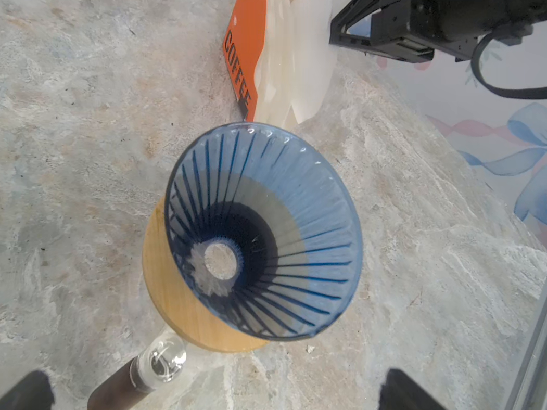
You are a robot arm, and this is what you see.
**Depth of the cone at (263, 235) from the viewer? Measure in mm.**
about 216 millimeters

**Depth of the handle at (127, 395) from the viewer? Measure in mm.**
about 187 millimeters

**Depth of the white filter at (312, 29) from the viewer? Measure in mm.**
about 334 millimeters

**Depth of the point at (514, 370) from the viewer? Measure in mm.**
about 444 millimeters

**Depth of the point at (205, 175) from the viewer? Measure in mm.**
about 178 millimeters

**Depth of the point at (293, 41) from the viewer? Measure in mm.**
about 341 millimeters

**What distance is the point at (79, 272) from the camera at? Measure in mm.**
about 268 millimeters

